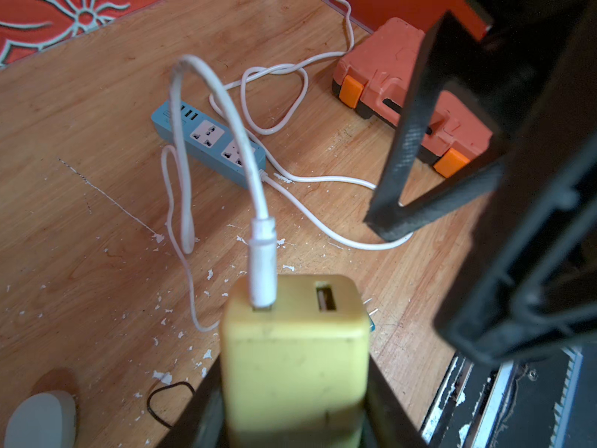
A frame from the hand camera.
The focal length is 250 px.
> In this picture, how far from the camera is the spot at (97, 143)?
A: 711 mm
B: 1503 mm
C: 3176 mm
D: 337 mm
D: 337 mm
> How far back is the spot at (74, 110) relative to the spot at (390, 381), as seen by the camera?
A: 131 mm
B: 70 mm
B: 70 mm
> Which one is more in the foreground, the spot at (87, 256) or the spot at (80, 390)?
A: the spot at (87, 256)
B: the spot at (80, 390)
B: the spot at (80, 390)
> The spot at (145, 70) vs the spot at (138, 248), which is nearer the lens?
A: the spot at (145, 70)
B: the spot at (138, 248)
B: the spot at (138, 248)
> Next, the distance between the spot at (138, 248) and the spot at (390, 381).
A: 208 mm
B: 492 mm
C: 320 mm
C: 320 mm
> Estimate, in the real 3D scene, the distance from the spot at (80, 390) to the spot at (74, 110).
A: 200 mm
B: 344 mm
B: 344 mm
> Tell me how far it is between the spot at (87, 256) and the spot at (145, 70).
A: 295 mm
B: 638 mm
A: 295 mm
